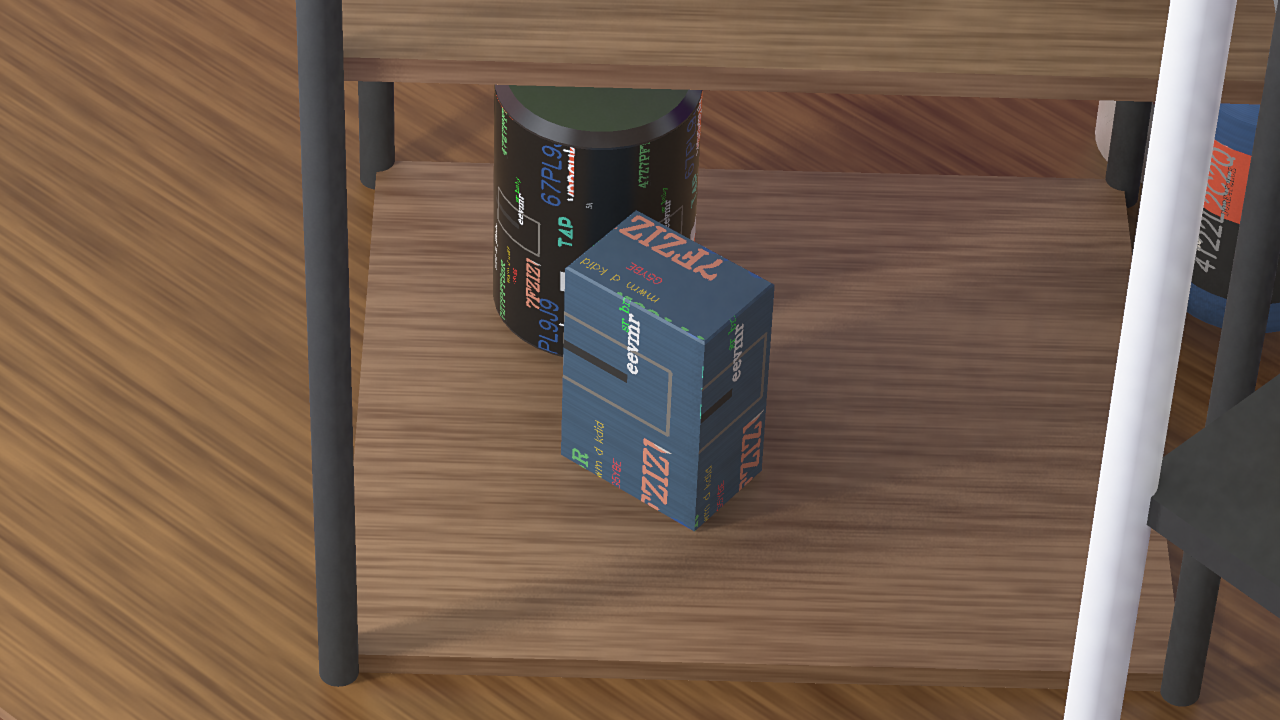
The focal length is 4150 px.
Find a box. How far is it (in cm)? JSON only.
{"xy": [665, 369], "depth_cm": 142.0}
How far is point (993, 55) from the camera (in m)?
1.24
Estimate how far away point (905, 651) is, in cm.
142.3
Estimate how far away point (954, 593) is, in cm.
144.3
